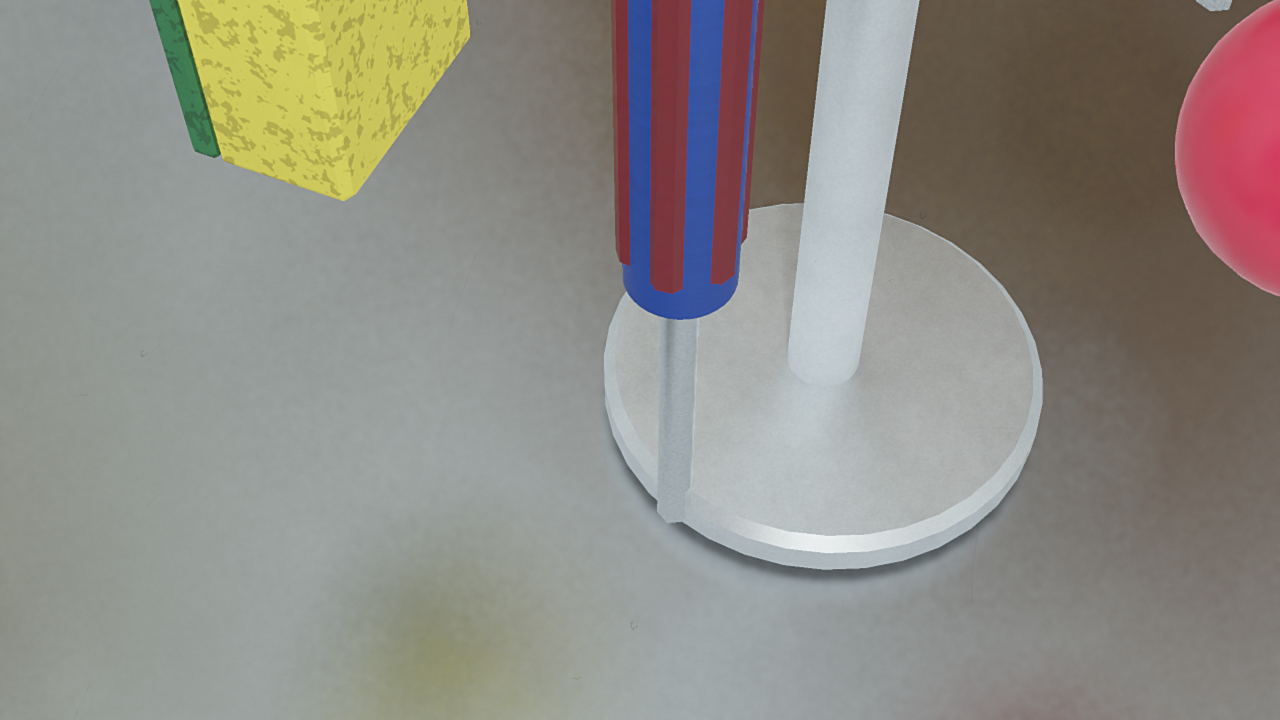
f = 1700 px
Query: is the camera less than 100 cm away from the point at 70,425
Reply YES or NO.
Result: YES
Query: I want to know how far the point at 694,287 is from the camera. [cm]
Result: 24.3 cm
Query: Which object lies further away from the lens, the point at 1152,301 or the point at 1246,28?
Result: the point at 1152,301
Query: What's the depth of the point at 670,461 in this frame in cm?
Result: 28.8 cm
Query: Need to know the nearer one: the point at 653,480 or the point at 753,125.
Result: the point at 753,125
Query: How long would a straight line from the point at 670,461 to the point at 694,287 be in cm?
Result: 5.3 cm
